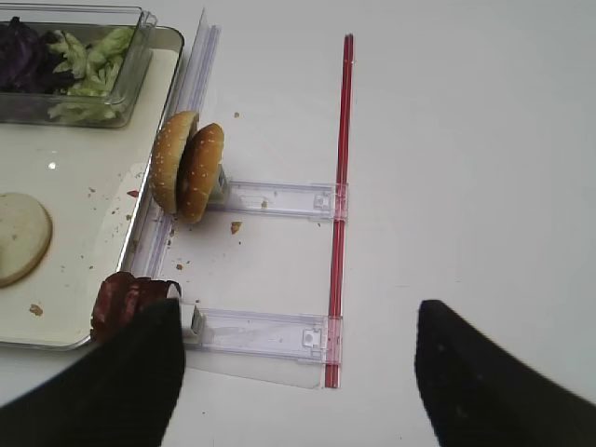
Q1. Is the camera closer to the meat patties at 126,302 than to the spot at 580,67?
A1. yes

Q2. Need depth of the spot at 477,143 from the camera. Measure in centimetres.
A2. 47.2 cm

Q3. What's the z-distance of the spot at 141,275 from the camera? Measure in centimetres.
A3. 40.5 cm

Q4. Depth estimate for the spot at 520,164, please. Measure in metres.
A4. 0.459 m

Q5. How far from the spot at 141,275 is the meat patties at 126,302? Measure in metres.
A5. 0.072 m

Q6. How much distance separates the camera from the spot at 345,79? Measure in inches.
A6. 20.4 in

